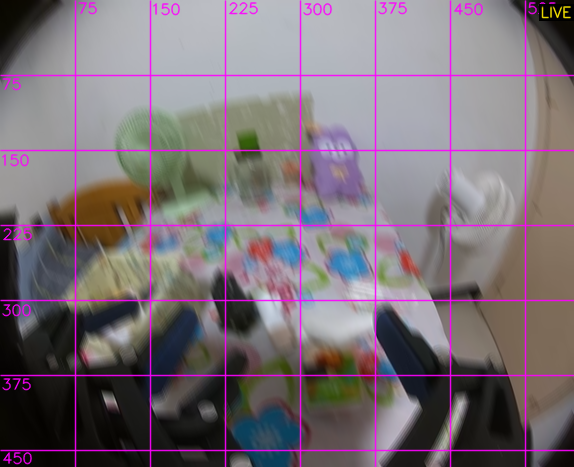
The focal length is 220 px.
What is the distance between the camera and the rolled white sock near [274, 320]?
27 cm.
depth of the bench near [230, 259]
41 cm.
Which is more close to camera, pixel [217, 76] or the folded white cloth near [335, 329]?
The folded white cloth near [335, 329].
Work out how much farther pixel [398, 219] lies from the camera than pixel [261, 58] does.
29 cm.
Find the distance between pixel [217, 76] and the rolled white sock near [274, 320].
67 cm.
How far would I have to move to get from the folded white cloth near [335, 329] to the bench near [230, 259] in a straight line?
26 cm.
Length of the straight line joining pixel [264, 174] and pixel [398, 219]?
52 cm.
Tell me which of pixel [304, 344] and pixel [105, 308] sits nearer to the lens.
Pixel [105, 308].
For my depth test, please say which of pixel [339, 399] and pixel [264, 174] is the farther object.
Pixel [264, 174].
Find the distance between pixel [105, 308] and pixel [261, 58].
69 cm.
